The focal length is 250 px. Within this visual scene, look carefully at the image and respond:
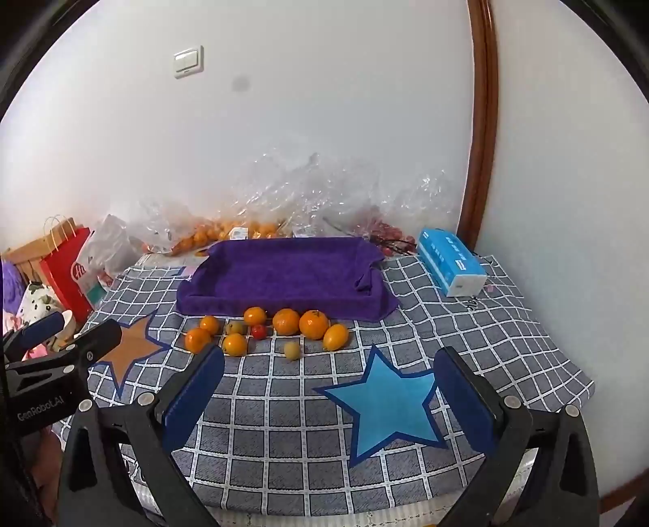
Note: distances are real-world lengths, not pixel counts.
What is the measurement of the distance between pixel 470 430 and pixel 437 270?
42.5 centimetres

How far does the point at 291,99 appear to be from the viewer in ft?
1.65

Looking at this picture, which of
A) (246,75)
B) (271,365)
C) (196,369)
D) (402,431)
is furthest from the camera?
(246,75)

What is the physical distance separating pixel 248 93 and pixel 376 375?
66.9cm

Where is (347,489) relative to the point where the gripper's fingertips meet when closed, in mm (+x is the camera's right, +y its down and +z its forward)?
(18, 184, 58)

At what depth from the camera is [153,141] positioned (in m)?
0.51

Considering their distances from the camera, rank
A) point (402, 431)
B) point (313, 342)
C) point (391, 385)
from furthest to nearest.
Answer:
point (313, 342) → point (391, 385) → point (402, 431)

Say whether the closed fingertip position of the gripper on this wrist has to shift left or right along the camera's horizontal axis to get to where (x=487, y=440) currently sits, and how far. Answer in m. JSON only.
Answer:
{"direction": "right", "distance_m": 0.050}

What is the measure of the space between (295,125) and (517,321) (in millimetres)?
660

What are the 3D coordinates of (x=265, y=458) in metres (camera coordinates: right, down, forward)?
(-0.070, 0.200, 0.215)

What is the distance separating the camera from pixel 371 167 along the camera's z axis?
61.5 centimetres

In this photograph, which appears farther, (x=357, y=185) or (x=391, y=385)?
(x=357, y=185)

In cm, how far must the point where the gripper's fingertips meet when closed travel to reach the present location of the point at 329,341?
21.9

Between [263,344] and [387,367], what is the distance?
182 millimetres

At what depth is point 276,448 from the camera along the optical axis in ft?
0.74

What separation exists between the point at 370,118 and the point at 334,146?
12.1 centimetres

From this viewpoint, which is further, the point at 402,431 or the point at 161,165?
the point at 161,165

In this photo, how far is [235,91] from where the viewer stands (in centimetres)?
47.2

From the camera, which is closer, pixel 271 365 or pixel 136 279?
pixel 271 365

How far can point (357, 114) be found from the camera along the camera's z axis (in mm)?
534

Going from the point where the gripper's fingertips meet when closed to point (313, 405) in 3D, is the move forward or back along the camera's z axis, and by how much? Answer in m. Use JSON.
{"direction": "forward", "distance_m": 0.140}

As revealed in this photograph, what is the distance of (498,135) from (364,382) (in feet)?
2.26

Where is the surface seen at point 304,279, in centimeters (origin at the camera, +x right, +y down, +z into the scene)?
(-4.7, 0.7, 47.8)

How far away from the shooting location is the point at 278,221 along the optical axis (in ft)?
2.01

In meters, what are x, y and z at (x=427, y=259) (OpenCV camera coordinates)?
(0.204, -0.034, 0.493)

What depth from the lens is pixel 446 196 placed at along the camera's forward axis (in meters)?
0.55

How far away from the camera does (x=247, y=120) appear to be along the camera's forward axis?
1.715ft
